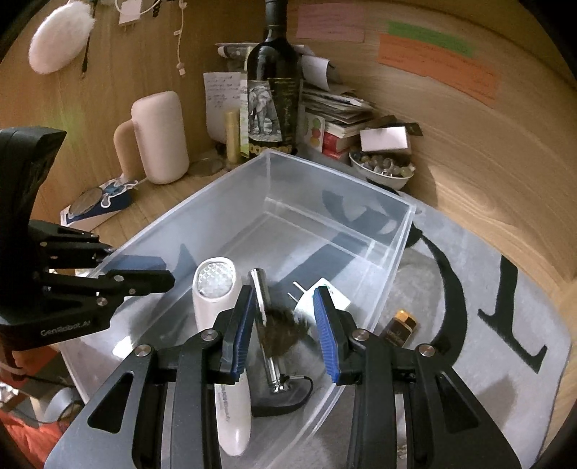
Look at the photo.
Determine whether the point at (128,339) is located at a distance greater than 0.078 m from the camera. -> yes
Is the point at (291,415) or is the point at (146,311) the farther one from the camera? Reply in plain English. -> The point at (146,311) lies farther out.
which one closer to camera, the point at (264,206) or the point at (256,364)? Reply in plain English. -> The point at (256,364), I think.
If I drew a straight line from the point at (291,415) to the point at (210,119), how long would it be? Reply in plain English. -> 0.47 m
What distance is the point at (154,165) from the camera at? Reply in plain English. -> 0.31 m from the camera.
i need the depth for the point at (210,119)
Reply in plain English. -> The point at (210,119) sits about 0.38 m away.
